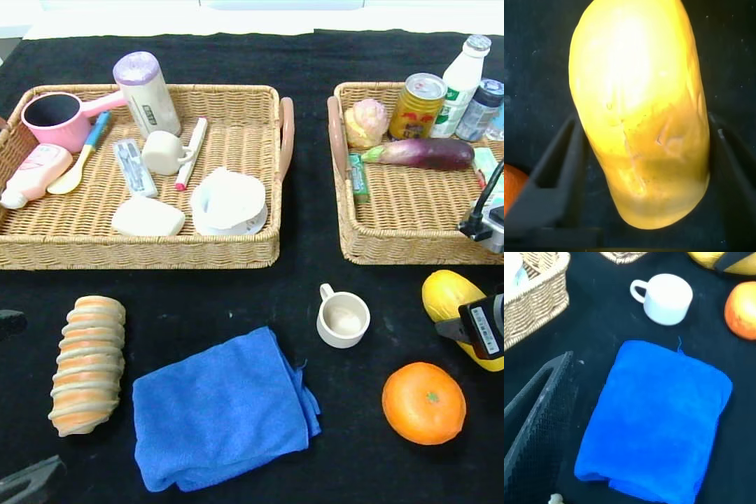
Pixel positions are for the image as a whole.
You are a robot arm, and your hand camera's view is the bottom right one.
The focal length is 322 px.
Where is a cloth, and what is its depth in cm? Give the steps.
Position in the image: (655, 425)
Endpoints: (598, 399), (715, 437)
Apparent span = sqrt((715 - 598)^2 + (437 - 399)^2) = 123 px
Real span ≈ 11.8 cm
Distance from the camera = focal length * real span / apparent span = 322 * 11.8 / 123 = 30.9 cm
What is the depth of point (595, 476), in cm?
26.3
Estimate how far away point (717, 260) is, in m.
0.439
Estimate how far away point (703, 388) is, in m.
0.326
